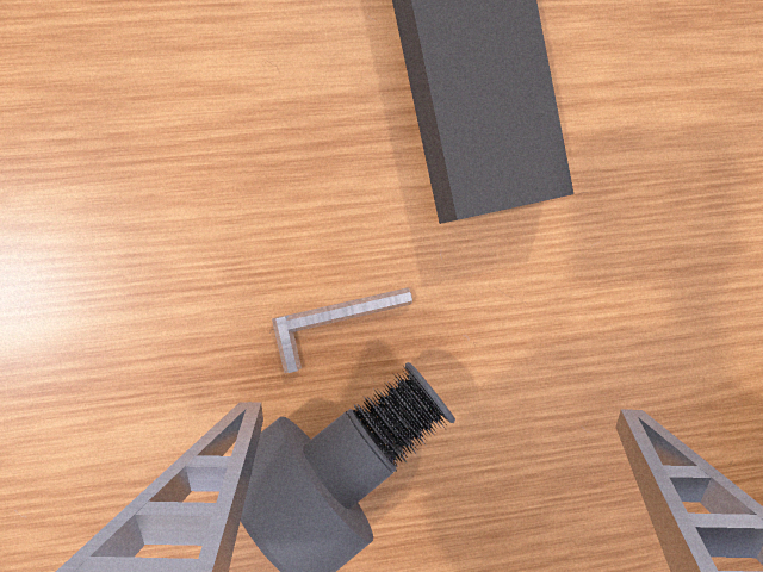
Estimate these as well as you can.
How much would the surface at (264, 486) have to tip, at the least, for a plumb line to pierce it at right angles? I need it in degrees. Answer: About 39 degrees.
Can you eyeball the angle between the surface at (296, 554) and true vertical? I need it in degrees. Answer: About 79 degrees.
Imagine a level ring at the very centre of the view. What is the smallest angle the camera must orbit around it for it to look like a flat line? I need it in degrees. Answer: About 81 degrees.
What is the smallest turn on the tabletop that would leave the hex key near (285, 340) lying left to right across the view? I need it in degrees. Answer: About 12 degrees.
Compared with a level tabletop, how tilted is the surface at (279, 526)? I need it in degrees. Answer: About 13 degrees.
